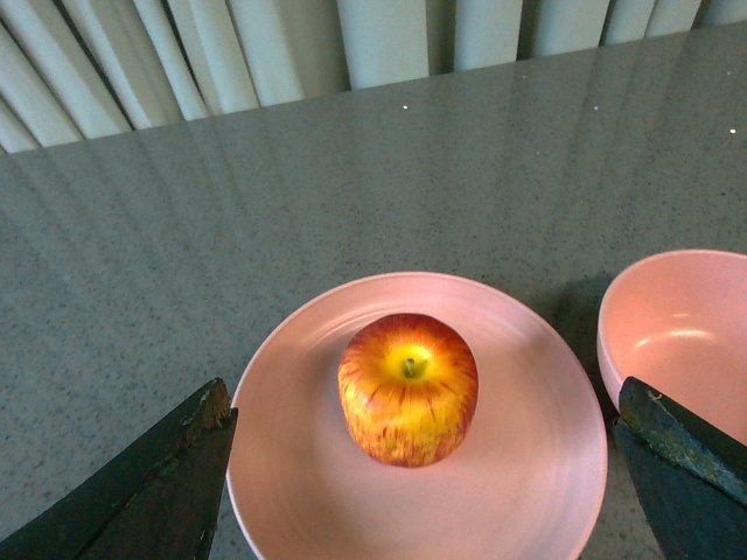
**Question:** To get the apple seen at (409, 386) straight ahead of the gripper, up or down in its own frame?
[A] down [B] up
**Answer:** [A]

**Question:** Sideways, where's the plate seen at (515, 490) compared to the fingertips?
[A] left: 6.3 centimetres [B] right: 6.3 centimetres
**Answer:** [B]

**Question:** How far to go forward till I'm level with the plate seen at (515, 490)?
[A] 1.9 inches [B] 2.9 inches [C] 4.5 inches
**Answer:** [B]

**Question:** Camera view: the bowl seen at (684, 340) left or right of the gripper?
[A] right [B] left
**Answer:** [A]

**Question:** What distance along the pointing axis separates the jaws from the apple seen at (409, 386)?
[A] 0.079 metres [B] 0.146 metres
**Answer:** [A]

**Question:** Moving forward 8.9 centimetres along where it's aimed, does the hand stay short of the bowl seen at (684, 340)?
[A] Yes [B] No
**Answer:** [A]

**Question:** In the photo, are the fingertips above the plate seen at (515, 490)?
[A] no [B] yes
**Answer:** [B]

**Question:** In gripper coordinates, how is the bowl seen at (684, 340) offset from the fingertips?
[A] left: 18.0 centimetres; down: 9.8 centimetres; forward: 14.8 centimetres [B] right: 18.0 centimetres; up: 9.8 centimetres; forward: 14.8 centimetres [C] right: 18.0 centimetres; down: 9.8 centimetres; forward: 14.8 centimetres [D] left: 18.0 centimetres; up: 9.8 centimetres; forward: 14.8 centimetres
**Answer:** [C]

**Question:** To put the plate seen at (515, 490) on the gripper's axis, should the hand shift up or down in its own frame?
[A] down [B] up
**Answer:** [A]

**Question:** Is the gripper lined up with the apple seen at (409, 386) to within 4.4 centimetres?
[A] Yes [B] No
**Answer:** [B]

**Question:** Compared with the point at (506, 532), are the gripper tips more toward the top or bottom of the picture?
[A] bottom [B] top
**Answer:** [B]

